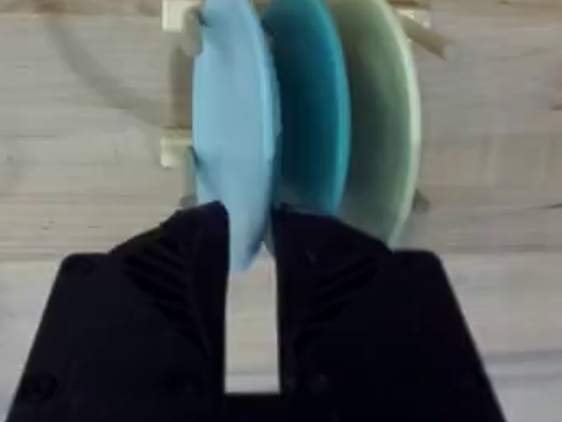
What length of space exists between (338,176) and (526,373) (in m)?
0.289

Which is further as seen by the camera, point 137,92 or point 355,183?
point 137,92

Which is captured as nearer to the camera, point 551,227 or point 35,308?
point 35,308

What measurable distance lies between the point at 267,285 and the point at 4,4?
0.207 m

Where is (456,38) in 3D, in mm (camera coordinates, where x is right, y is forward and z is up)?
(89, 302, 88)

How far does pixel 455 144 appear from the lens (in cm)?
33.1

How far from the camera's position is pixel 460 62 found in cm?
30.9

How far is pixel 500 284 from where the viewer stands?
383 mm

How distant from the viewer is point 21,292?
1.097 ft

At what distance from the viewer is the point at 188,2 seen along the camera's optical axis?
0.263 m

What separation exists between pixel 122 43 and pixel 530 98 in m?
0.215

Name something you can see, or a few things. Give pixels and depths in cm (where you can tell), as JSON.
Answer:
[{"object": "light sky blue plate", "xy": [237, 103]}, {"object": "darker teal plate", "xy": [307, 93]}, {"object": "pale cream plate", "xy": [381, 103], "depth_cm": 21.7}, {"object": "dish rack", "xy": [178, 13], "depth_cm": 26.3}]

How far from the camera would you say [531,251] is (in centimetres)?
37.4

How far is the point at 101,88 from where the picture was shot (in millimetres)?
286

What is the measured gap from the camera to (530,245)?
37.1cm

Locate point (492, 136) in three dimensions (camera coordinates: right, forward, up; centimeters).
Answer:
(11.5, 33.2, 4.1)

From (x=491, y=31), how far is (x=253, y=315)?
20.7 cm

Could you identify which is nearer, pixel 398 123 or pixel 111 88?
pixel 398 123
